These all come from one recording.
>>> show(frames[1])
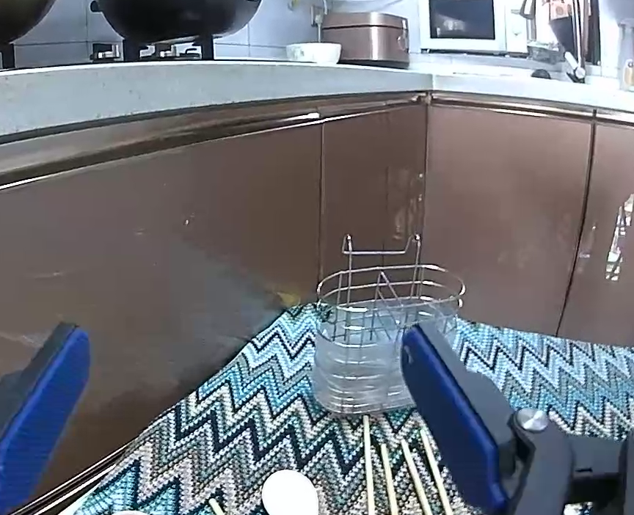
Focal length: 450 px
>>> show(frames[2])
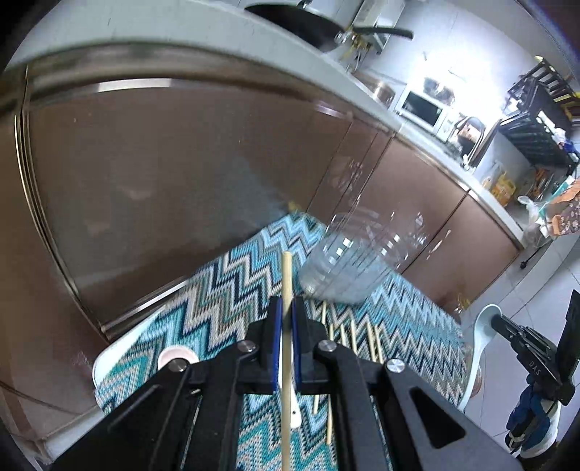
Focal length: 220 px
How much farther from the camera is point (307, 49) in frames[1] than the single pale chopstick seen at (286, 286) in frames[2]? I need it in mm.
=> 1171 mm
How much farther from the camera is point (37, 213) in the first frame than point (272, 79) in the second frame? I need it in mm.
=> 78 mm
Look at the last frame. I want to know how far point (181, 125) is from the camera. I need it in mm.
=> 171 mm
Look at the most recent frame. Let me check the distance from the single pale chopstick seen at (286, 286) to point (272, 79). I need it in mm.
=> 233 mm
